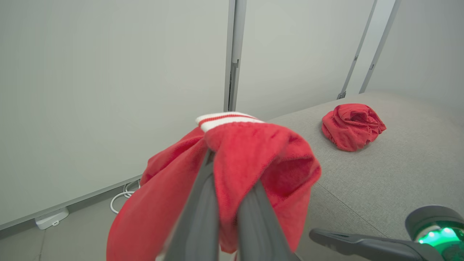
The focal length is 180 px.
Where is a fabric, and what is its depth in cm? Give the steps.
Pixel: (353, 126)
Edge pixels: (332, 141), (372, 109)
Size in the image = sqrt((372 - 332)^2 + (141 - 109)^2) = 51 px
Real size: about 13.5 cm
Depth = focal length * real size / size in the image = 180 * 13.5 / 51 = 47.6 cm
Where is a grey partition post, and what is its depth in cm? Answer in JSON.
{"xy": [369, 70], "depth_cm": 127.3}
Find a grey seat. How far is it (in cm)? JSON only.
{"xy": [400, 176], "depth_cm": 37.9}
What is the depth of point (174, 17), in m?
0.539
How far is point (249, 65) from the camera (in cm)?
78.7
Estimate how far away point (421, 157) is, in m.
0.435
